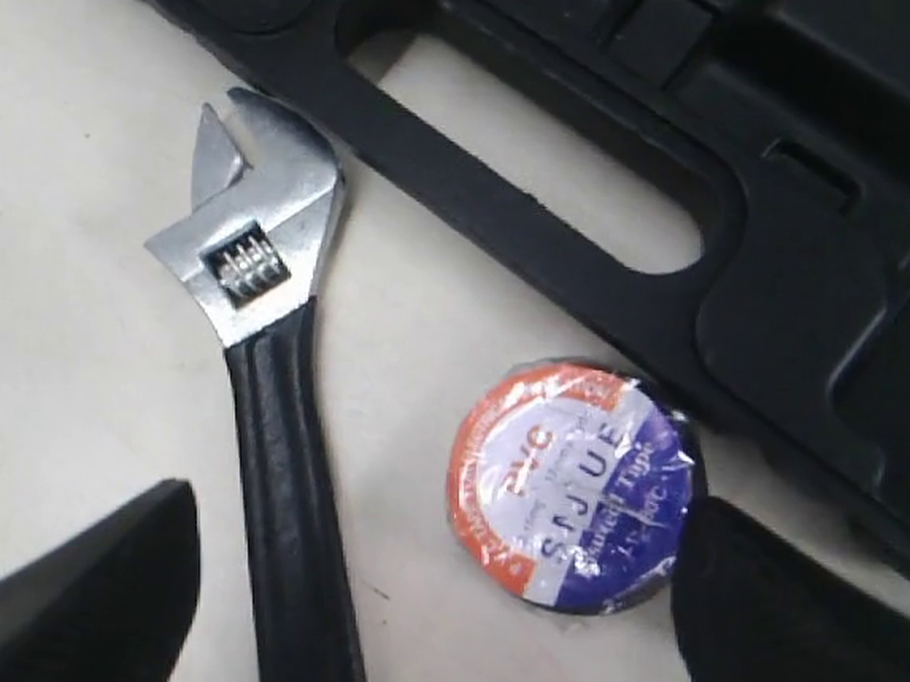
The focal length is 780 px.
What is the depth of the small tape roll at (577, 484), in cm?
16.1
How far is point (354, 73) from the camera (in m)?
0.183
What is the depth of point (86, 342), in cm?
19.6
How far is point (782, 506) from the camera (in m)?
0.170
